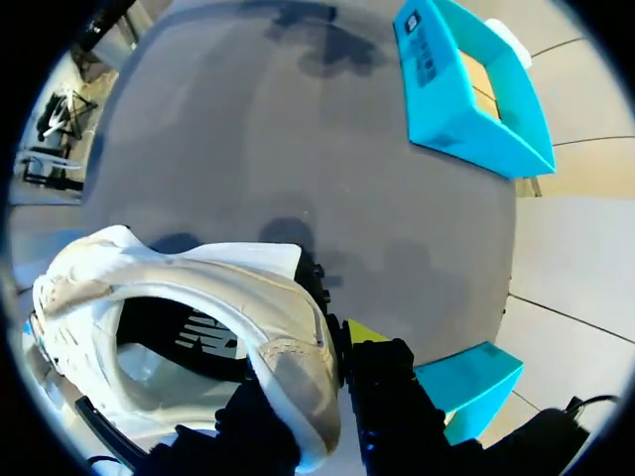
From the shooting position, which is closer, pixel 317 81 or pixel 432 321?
pixel 317 81

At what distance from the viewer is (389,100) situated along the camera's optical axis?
0.272 m

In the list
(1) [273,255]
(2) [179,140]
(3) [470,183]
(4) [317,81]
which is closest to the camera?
(1) [273,255]

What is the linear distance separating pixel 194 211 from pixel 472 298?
516 mm

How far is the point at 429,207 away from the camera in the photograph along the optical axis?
30.4 centimetres

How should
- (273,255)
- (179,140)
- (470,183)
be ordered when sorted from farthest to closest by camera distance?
(470,183) → (179,140) → (273,255)

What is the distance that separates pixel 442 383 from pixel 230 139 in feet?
1.714

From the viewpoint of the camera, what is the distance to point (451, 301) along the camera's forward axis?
1.103ft

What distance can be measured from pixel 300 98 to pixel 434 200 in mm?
261

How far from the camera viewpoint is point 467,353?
35.3 cm

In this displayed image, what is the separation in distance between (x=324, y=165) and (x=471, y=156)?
0.847 feet

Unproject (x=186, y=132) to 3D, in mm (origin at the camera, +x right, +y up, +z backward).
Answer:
(-216, 166, -221)

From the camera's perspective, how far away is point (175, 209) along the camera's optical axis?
0.765 feet

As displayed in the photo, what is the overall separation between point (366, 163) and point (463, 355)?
444 mm

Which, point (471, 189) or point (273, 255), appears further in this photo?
point (471, 189)

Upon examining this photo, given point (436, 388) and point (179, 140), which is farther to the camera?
point (436, 388)

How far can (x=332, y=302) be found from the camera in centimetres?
29.1

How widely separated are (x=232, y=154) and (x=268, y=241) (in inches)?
5.16

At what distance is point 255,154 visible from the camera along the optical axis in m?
0.248

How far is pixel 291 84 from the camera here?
242mm

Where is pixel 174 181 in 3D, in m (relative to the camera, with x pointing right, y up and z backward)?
(-0.226, 0.089, -0.228)

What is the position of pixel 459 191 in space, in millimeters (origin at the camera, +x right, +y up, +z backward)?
(229, 93, -314)

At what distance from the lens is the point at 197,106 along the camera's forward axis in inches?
8.60
